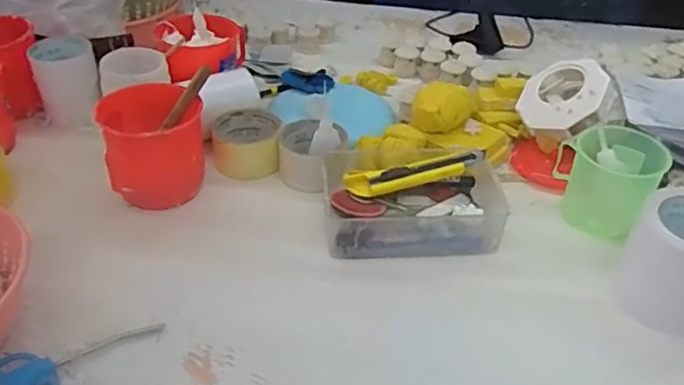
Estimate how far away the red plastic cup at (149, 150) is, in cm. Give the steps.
Endpoints: (149, 83), (149, 209)
Physical size ≈ 15.0 cm
Size in pixels = 209 - 83 = 126 px
Focal length ≈ 600 px
Distance from the camera = focal length × physical size / size in pixels = 600 × 15.0 / 126 = 71.4 cm
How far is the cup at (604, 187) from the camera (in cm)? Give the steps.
Endpoints: (553, 169), (669, 169)
Physical size ≈ 13.8 cm
Size in pixels = 669 - 553 = 116 px
Distance from the camera = focal length × physical size / size in pixels = 600 × 13.8 / 116 = 71.4 cm
